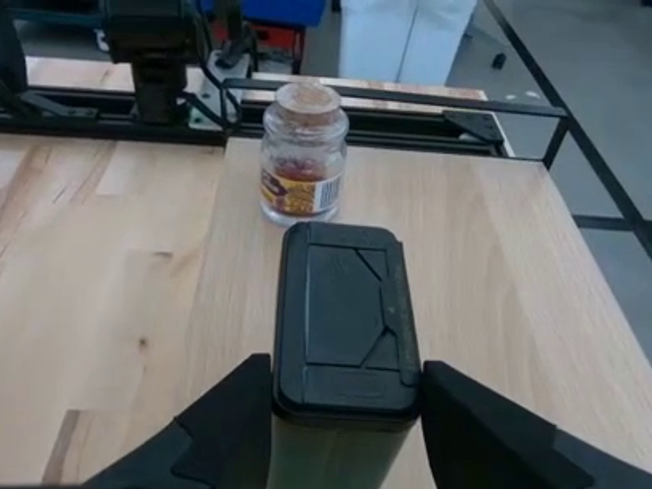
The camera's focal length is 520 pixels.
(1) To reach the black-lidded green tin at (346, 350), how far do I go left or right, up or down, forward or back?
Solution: left by 1 mm, up by 5 mm, forward by 4 mm
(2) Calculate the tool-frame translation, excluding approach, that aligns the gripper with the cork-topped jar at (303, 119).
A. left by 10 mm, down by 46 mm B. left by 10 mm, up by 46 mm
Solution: B
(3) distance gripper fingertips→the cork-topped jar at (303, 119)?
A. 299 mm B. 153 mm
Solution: B
